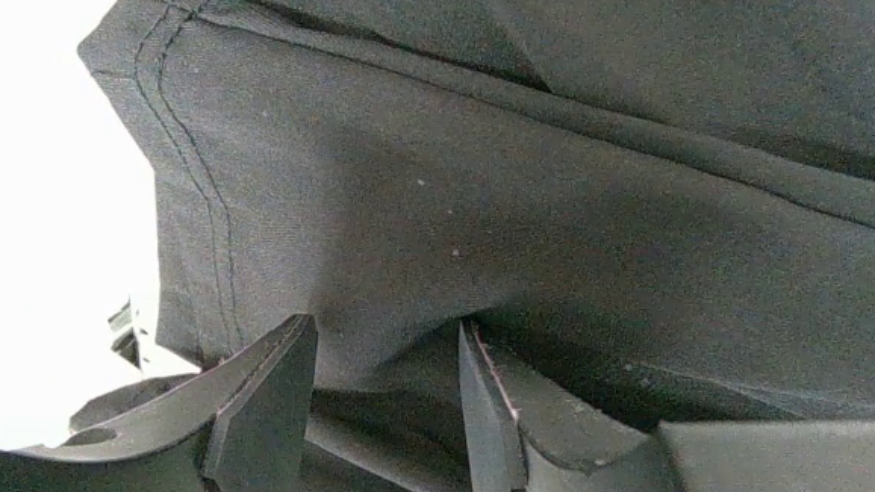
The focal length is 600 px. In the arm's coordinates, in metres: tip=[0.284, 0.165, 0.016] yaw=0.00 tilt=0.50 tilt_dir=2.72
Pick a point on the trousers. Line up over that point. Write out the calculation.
Trousers: pixel (539, 197)
Where the gripper would land: (387, 326)
Offset right in the picture ≈ 0.032 m
Offset up in the picture ≈ 0.046 m
Picture right, in the arm's axes = (cos(yaw), sin(yaw)) = (cos(0.00), sin(0.00)) = (1.000, 0.000)
Picture up, in the arm's axes = (-sin(yaw), cos(yaw)) = (0.000, 1.000)
Move = offset right · picture right + offset up · picture up = 0.032 · (1.000, 0.000) + 0.046 · (0.000, 1.000) = (0.032, 0.046) m
Target = tip + move = (0.284, 0.165) + (0.032, 0.046) = (0.316, 0.211) m
Distance to move = √(0.032² + 0.046²) = 0.056 m
Lined up to begin with (within 0.02 m)? 0.056 ≥ 0.02, so no
